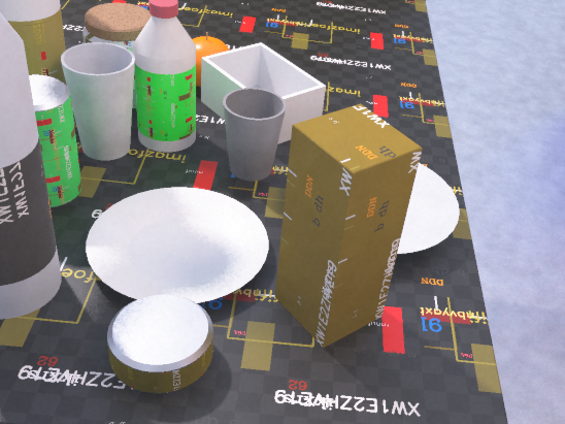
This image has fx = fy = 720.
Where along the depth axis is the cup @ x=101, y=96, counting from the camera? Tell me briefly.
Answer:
I'd estimate 77.2cm.
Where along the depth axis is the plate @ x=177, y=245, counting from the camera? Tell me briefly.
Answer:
I'd estimate 72.3cm.
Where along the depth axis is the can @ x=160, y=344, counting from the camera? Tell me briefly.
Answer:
I'd estimate 58.3cm.
